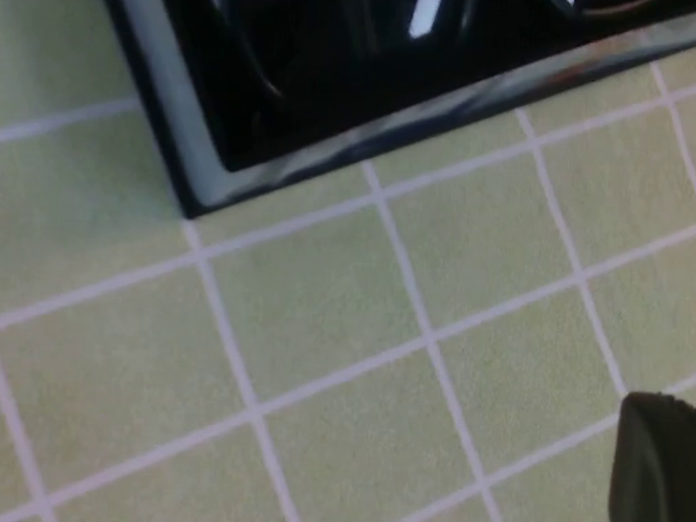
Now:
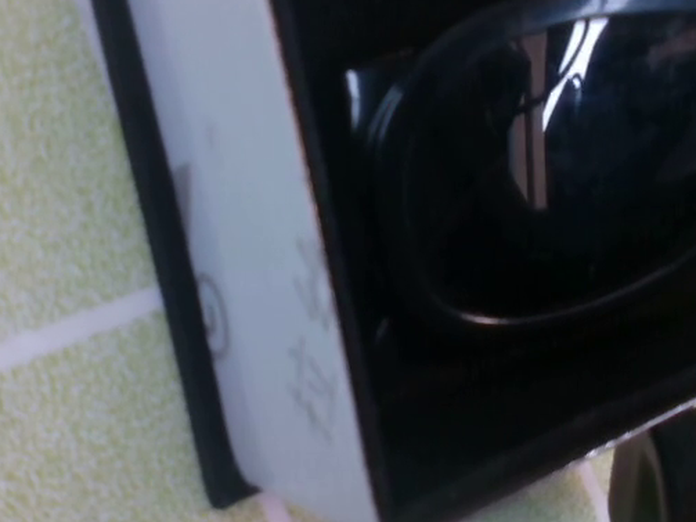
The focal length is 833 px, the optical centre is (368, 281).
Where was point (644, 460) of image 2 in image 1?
on the gripper
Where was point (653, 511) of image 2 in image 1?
on the gripper
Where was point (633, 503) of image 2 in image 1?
on the gripper
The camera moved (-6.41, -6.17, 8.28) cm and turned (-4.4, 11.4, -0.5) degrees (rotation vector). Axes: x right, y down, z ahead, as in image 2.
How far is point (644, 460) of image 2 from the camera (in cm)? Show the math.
In image 1: it moves with the camera, so can't triangulate
Estimated depth: about 10.2 cm
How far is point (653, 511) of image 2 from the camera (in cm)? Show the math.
In image 1: it moves with the camera, so can't triangulate
Estimated depth: about 9.5 cm
